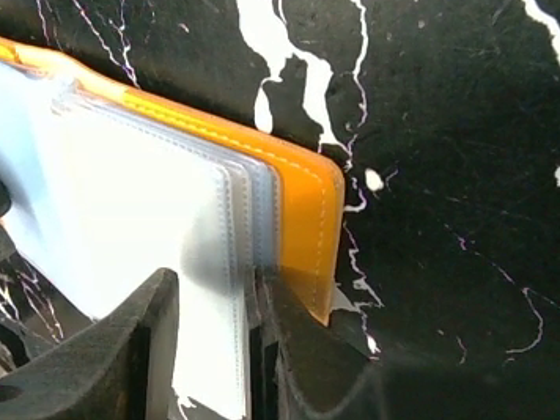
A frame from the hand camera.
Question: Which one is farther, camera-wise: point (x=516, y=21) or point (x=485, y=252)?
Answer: point (x=485, y=252)

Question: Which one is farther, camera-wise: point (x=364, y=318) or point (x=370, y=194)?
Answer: point (x=364, y=318)

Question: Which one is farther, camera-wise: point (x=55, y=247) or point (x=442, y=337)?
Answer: point (x=55, y=247)

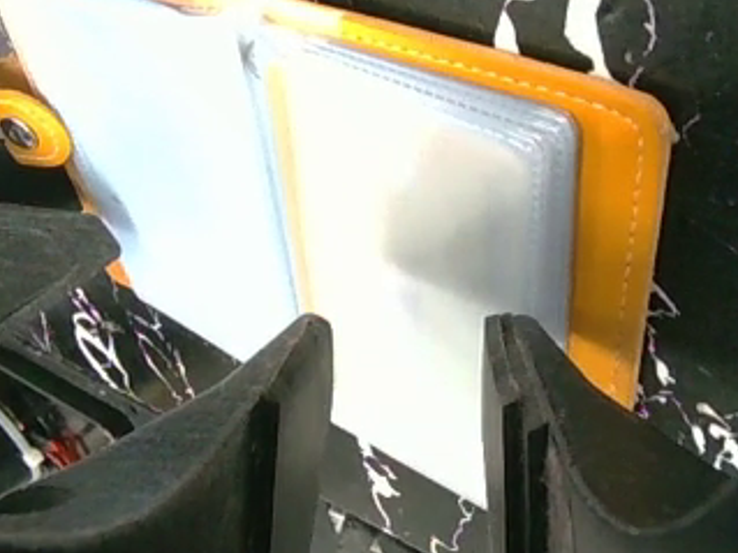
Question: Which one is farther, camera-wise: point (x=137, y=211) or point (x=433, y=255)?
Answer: point (x=137, y=211)

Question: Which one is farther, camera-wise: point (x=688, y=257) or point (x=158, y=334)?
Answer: point (x=158, y=334)

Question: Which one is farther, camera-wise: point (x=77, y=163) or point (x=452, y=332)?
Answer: point (x=77, y=163)

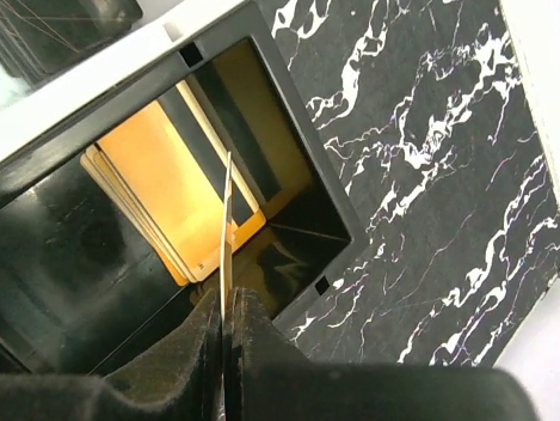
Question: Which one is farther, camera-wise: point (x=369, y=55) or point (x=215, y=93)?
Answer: point (x=369, y=55)

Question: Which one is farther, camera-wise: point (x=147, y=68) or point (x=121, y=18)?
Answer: point (x=121, y=18)

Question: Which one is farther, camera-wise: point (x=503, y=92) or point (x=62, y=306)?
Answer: point (x=503, y=92)

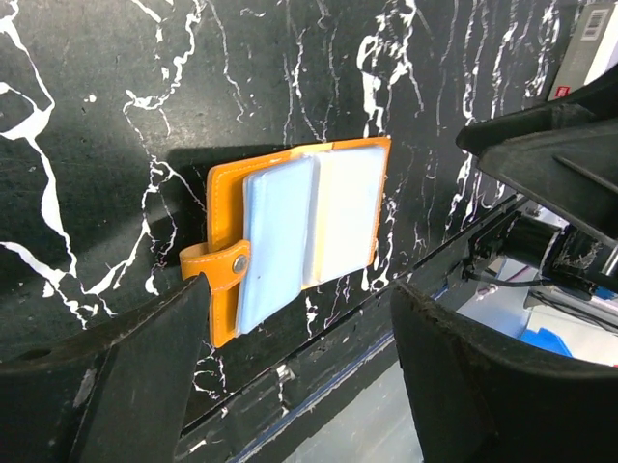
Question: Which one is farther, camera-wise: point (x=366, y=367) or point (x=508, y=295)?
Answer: point (x=508, y=295)

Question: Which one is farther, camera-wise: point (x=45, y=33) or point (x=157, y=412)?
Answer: point (x=45, y=33)

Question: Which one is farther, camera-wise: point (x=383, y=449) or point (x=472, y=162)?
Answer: point (x=383, y=449)

